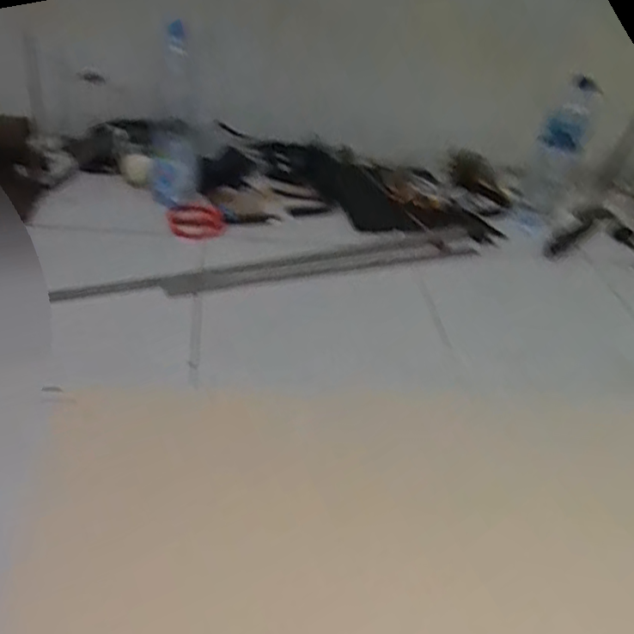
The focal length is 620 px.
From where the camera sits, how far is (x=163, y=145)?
3.434ft

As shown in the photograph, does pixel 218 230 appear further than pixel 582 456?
Yes

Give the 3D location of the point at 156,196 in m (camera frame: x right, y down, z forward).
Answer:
(-0.302, -0.228, 1.171)

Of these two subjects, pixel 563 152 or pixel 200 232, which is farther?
pixel 563 152

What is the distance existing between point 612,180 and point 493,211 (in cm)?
26.2

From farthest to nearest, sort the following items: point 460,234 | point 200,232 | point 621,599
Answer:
1. point 460,234
2. point 200,232
3. point 621,599

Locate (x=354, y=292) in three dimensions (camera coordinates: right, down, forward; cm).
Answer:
(6.6, -4.3, 109.4)

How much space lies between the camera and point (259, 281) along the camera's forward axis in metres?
1.06

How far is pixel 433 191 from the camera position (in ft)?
4.63

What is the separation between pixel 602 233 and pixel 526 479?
2.299 ft

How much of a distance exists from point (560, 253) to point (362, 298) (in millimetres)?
464

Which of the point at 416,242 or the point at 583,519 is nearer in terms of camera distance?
the point at 583,519

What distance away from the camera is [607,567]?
2.697 feet

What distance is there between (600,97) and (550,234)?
0.918 feet

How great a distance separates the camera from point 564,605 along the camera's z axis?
798 mm

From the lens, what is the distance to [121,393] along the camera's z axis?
2.500ft

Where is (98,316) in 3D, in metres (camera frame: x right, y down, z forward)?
(-0.317, -0.001, 0.899)

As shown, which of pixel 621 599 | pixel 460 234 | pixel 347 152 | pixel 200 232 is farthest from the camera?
pixel 347 152

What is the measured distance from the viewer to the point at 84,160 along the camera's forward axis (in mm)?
1138

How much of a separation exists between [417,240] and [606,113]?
0.47 meters

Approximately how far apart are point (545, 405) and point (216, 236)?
2.129 ft

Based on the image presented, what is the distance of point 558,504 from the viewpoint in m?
0.85

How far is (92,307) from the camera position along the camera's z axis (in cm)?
90.7
